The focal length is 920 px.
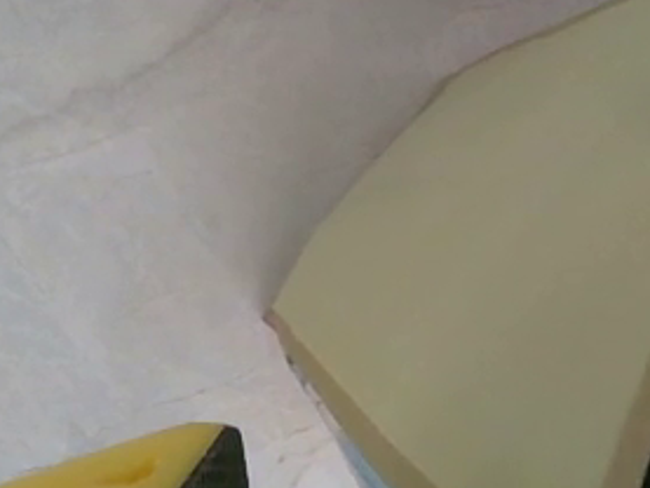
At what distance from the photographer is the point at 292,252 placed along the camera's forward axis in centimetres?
32.7

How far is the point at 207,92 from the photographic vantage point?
323mm

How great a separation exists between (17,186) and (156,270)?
5.2cm

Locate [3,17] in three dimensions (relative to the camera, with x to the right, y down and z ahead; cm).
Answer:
(-10.6, -7.6, 31.3)

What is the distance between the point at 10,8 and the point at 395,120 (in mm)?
136

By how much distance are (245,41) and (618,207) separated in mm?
236

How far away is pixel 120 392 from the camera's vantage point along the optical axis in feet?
1.048

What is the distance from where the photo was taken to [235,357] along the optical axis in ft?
1.065

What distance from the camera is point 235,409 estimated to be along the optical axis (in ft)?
1.066

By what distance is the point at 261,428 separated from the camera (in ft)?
1.070

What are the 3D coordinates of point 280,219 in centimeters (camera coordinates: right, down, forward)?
(-1.5, -0.9, 32.7)

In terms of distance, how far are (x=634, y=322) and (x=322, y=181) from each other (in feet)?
0.808

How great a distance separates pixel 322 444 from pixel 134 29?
0.156 metres

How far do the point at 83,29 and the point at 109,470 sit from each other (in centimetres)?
25.7

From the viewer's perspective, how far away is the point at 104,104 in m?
0.318

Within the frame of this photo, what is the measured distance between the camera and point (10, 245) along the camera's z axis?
31.4cm

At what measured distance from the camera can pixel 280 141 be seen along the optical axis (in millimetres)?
327

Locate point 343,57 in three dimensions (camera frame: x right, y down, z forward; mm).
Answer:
(7, -67, 330)
